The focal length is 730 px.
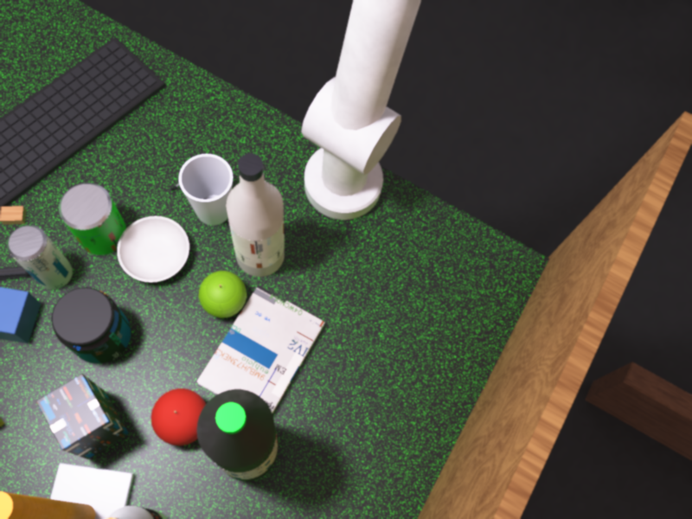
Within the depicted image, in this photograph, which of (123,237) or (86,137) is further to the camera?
(86,137)

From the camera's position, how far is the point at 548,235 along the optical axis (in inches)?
86.18

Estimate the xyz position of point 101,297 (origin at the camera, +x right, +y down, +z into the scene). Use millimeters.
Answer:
(-335, 53, 998)

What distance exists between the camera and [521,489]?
0.64m

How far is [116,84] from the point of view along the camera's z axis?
1223 mm

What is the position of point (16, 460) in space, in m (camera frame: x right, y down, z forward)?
(-0.461, 0.282, 1.020)

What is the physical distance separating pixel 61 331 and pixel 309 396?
35.9 cm

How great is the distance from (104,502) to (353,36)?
698mm

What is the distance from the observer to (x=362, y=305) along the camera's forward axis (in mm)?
1135

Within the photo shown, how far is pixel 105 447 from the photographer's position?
1030mm

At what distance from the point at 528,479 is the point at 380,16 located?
1.677 feet

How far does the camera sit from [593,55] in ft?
7.99

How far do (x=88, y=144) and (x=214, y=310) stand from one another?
1.224ft

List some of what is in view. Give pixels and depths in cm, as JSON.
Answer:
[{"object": "cup", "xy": [207, 185], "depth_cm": 115.0}, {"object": "bottle", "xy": [239, 434], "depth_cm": 77.7}, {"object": "box", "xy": [82, 417], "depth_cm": 92.6}, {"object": "book", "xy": [262, 349], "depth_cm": 108.3}]

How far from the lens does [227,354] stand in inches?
42.39

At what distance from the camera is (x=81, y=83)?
1.22 meters

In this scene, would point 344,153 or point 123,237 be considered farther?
point 123,237

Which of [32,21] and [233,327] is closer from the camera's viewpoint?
[233,327]
